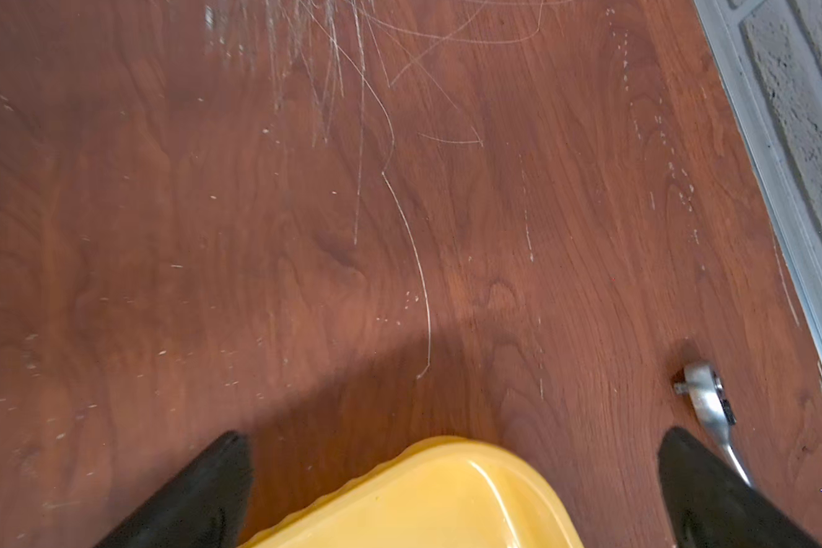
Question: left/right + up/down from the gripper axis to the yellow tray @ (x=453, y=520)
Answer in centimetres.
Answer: left: 0.3, down: 14.4

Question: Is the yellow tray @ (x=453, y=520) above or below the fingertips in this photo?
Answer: below

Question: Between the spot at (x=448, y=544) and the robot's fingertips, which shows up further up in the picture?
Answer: the robot's fingertips

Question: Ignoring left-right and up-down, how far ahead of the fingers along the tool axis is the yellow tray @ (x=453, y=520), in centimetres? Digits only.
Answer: 6.8

